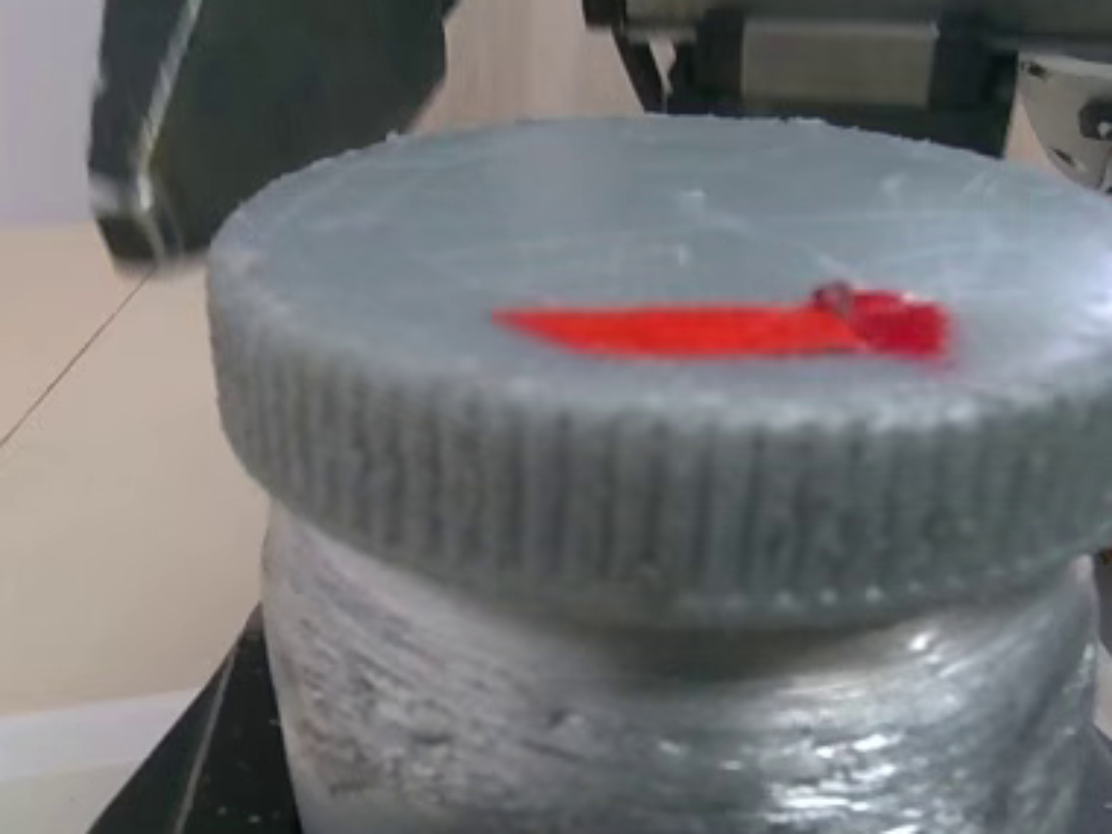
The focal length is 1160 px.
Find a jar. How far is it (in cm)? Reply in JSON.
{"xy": [873, 735], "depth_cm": 5.4}
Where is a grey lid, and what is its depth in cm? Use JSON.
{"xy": [814, 493], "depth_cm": 5.0}
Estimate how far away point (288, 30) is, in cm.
7.3
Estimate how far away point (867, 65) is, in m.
0.11
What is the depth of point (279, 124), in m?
0.07
